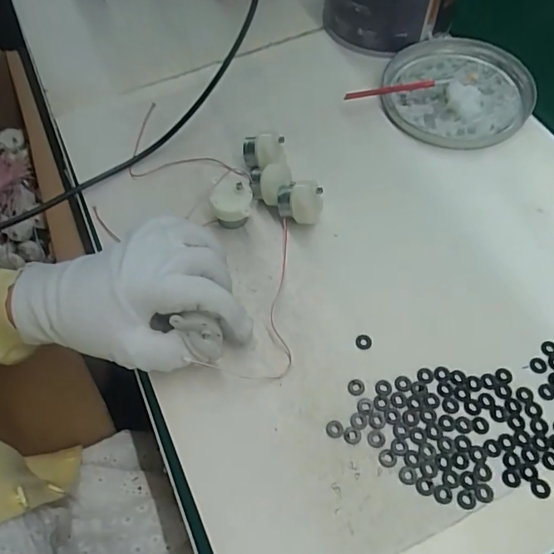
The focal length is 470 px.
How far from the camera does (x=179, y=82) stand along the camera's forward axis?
45.4 centimetres

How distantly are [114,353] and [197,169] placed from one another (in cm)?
18.1

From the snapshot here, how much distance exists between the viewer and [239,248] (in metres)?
0.36

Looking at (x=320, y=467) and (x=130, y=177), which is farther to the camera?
(x=130, y=177)

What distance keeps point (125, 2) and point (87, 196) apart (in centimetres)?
27.2

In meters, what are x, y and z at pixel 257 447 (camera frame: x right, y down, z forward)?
(-0.012, 0.105, 0.284)

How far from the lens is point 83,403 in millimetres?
409

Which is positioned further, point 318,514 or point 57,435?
point 57,435

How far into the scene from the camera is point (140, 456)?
1.354 ft

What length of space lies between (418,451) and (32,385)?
31.6cm

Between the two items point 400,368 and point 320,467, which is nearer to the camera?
point 320,467

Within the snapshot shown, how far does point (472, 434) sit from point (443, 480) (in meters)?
0.03

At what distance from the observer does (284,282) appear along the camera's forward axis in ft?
1.13

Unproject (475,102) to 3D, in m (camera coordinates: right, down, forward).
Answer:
(0.175, -0.153, 0.428)

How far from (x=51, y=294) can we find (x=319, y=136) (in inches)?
10.12

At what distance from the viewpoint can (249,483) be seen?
10.79 inches

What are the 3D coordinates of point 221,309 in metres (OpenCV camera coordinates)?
(-0.035, 0.021, 0.292)

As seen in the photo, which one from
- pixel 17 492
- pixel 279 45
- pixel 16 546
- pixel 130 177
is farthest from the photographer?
pixel 279 45

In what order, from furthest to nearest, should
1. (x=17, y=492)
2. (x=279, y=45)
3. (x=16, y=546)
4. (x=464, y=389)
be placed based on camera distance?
(x=279, y=45) > (x=464, y=389) > (x=17, y=492) > (x=16, y=546)

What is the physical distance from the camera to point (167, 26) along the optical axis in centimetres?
50.6

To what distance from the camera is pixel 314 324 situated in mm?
326

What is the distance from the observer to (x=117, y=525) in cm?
35.3

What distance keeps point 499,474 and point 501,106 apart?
1.052ft
